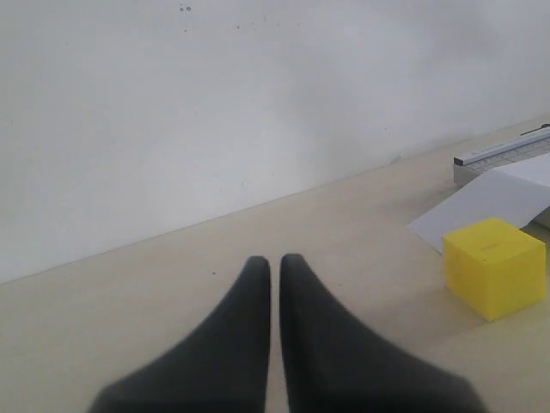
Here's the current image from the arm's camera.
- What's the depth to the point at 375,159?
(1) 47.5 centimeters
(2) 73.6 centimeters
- (2) 73.6 centimeters
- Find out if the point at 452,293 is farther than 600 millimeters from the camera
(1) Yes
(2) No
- (2) No
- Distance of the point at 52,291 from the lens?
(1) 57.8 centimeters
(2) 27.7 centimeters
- (1) 57.8 centimeters
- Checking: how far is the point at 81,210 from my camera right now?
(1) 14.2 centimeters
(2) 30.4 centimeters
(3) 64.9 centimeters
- (3) 64.9 centimeters
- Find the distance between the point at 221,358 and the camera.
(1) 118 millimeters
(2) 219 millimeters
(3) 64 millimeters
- (3) 64 millimeters
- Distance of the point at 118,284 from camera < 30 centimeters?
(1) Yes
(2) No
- (2) No
